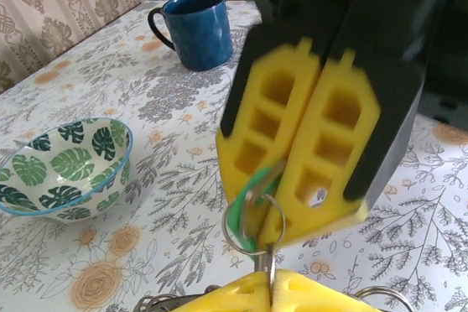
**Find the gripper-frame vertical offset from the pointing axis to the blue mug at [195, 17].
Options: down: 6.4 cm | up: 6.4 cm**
up: 6.4 cm

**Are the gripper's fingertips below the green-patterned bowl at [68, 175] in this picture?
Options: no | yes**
yes

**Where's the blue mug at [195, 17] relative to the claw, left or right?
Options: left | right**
left

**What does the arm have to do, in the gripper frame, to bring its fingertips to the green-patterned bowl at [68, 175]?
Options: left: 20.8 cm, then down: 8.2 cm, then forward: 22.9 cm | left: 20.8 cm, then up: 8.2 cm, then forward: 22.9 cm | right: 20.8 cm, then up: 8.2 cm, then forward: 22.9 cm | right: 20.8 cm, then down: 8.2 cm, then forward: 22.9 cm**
left: 20.8 cm, then down: 8.2 cm, then forward: 22.9 cm

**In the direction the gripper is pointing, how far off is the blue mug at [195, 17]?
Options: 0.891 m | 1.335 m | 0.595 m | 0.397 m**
0.397 m

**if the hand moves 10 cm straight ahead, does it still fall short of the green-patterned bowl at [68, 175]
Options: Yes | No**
Yes

